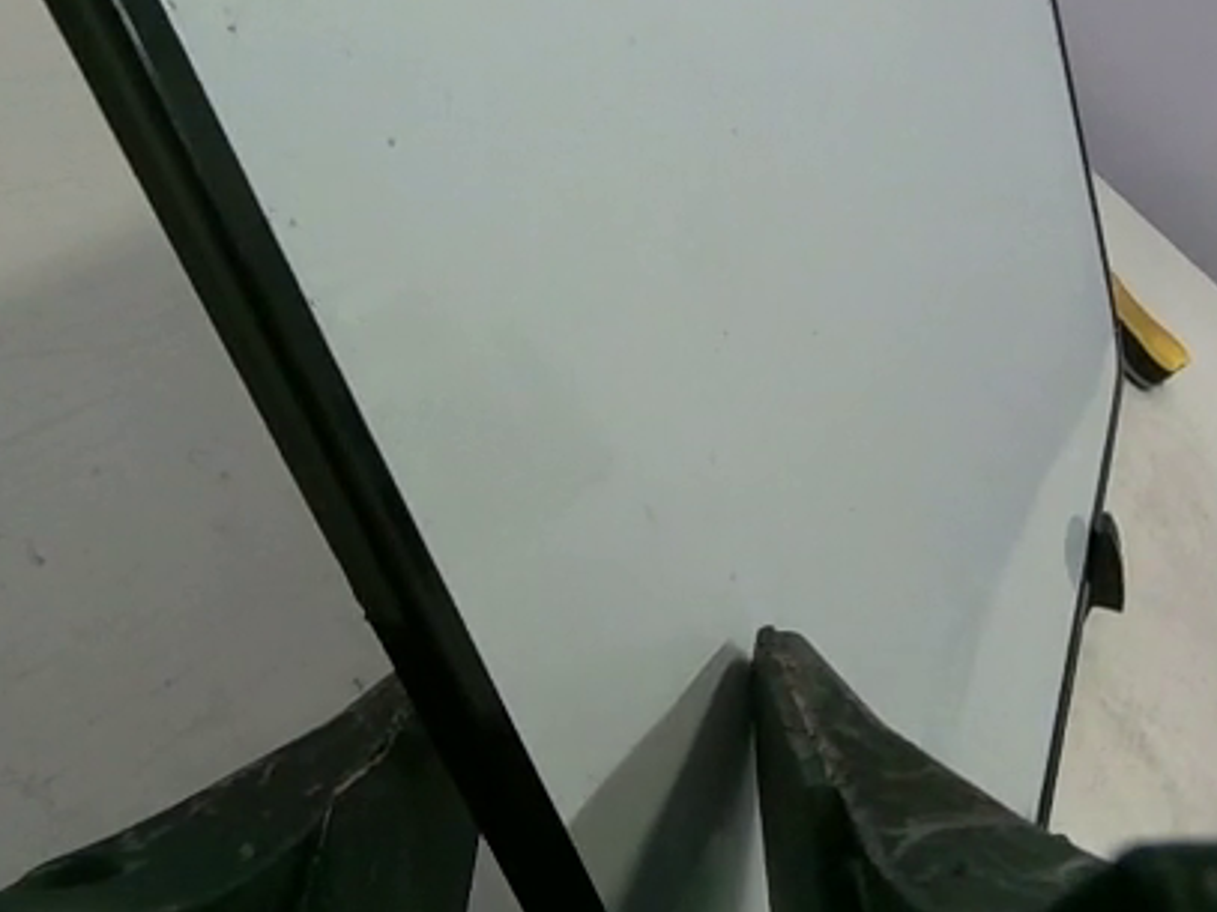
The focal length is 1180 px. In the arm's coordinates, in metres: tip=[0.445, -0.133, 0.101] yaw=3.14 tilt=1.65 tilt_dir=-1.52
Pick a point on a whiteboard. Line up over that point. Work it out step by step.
Whiteboard: at (644, 115)
Going straight down, the gripper lands at: (617, 654)
Offset right in the picture ≈ -0.022 m, ignoring height (the point only appears right of the landing spot because of the viewpoint)
Offset up in the picture ≈ 0.047 m
Picture right, in the arm's axes = (cos(yaw), sin(yaw)) = (cos(3.14), sin(3.14)) = (-1.000, 0.002)
Picture up, in the arm's axes = (-sin(yaw), cos(yaw)) = (-0.002, -1.000)
Move = offset right × picture right + offset up × picture up = -0.022 × (-1.000, 0.002) + 0.047 × (-0.002, -1.000) = (0.022, -0.047) m
Goal = tip + move = (0.445, -0.133) + (0.022, -0.047) = (0.467, -0.180) m
Length of the move = √(0.022² + (-0.047)²) = 0.052 m
Lined up before moving (within 0.02 m)? 0.052 ≥ 0.02, so no
